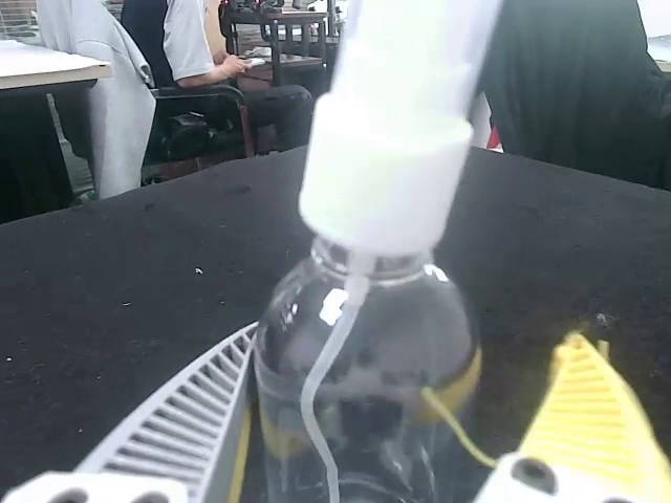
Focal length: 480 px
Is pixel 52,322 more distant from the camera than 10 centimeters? yes
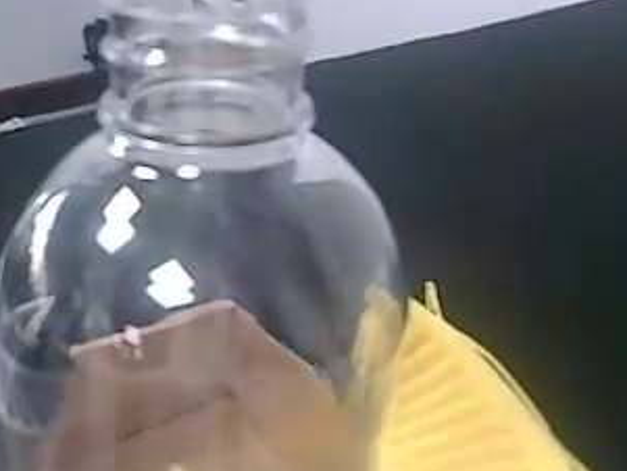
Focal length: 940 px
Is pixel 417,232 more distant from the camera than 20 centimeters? yes
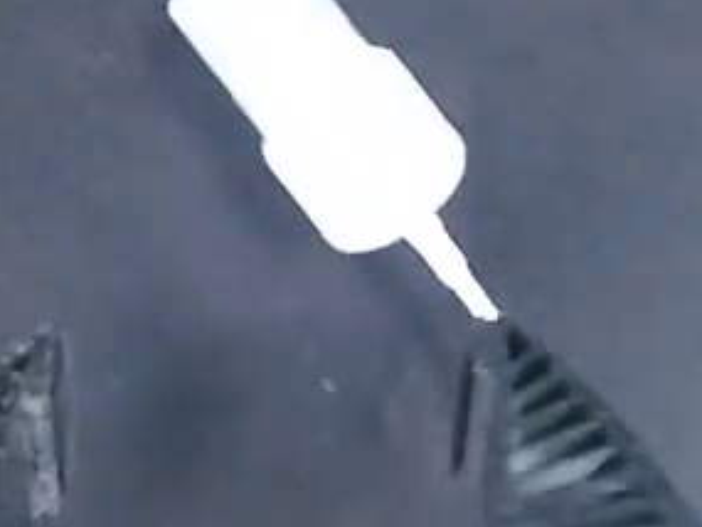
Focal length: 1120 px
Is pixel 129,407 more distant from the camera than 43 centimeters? no
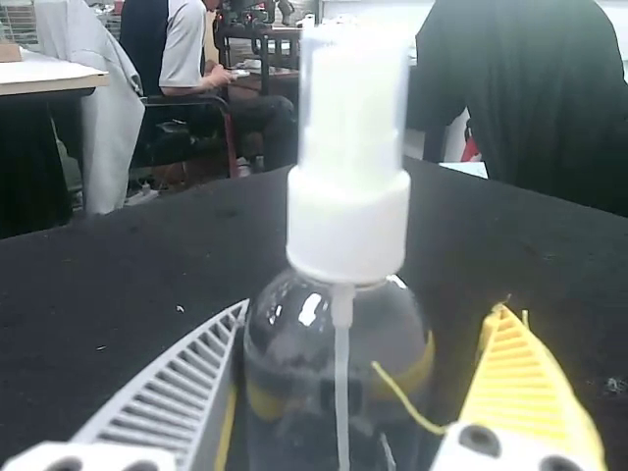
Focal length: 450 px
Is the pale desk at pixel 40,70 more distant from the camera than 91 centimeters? yes
